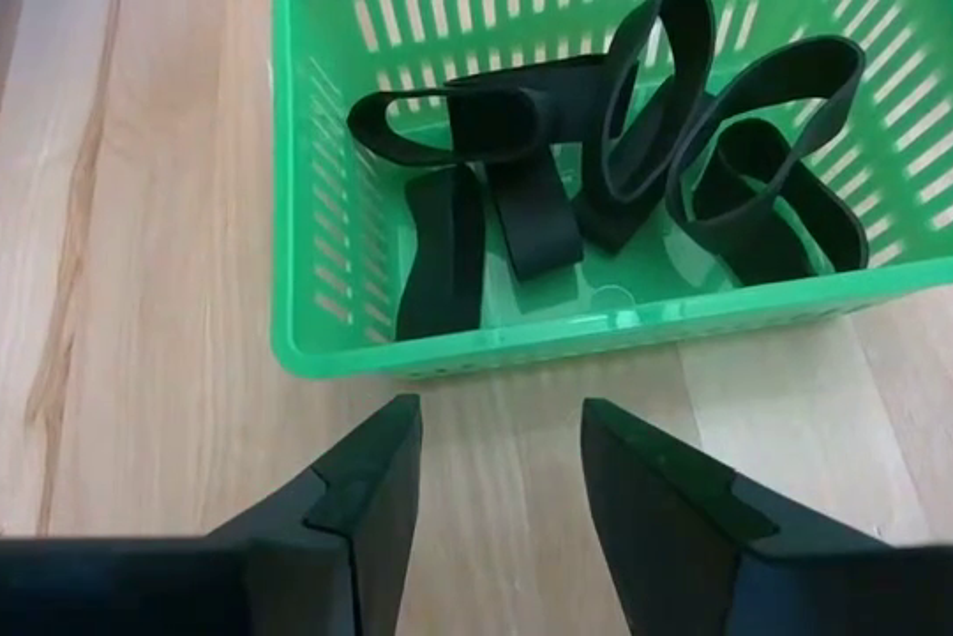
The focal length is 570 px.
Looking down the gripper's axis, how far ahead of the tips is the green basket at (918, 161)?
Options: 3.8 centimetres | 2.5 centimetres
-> 3.8 centimetres
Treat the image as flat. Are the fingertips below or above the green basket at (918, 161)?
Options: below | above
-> below
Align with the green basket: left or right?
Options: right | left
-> right
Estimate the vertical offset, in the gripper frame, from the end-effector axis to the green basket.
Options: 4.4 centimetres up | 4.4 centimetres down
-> 4.4 centimetres up
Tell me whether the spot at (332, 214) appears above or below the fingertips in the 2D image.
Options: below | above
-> above
